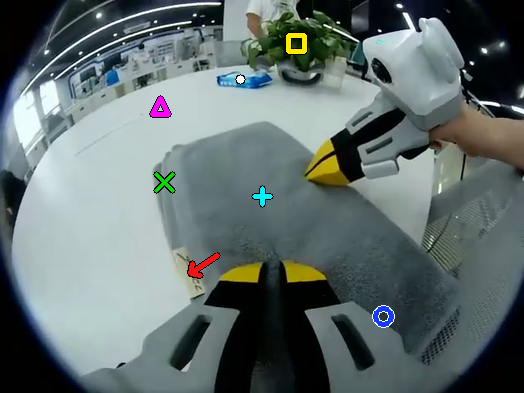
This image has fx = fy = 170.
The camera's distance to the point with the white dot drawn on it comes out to 46.5 cm.
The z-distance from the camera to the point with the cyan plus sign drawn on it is 16.0 cm.
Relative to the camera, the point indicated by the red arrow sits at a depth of 11.4 cm.
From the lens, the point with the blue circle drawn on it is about 8.0 cm away.
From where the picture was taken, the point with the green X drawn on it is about 17.9 cm away.
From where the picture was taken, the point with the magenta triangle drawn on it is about 38.0 cm away.
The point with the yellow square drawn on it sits 39.7 cm from the camera.
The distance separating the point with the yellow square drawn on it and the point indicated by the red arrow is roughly 62.3 cm.
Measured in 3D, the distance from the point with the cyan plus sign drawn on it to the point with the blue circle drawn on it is 14.9 cm.
